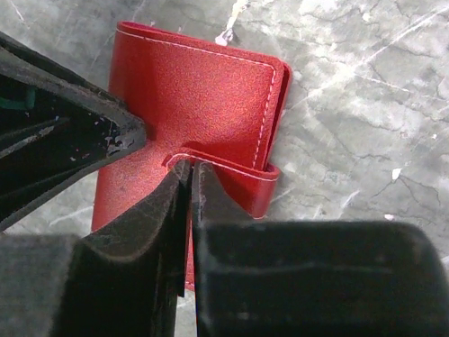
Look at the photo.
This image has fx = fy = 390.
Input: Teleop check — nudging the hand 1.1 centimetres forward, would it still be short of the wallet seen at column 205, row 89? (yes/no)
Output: Yes
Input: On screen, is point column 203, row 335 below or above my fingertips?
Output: Below
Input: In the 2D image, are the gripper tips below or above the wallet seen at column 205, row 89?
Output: Below
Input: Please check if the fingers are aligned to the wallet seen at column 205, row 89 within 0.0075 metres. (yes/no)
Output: No
